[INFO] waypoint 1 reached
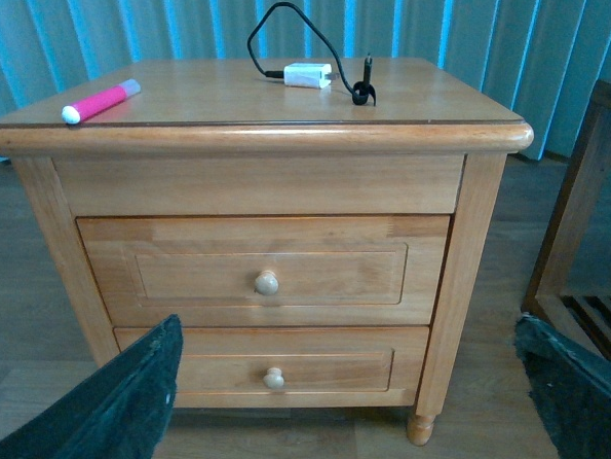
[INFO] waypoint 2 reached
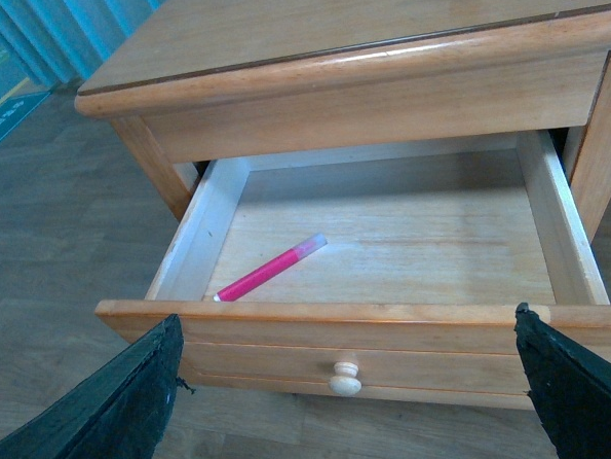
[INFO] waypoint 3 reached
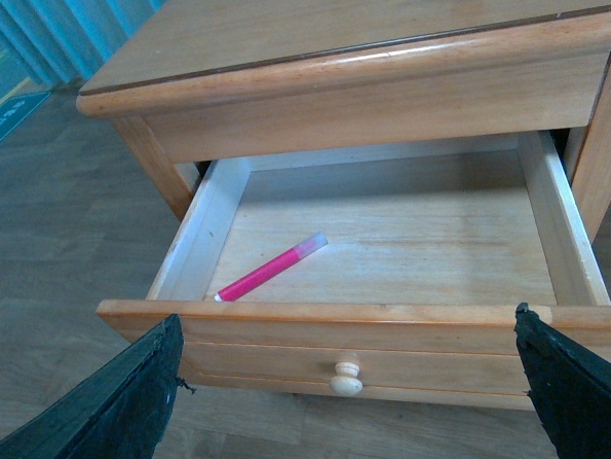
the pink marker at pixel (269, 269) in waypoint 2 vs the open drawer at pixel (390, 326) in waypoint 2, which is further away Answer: The pink marker.
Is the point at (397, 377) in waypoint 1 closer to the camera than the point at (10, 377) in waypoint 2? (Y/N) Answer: Y.
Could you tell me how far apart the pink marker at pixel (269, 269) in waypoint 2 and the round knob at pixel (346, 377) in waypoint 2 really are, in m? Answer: ~0.161 metres.
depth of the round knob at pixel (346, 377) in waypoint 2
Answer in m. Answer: ~0.290 metres.
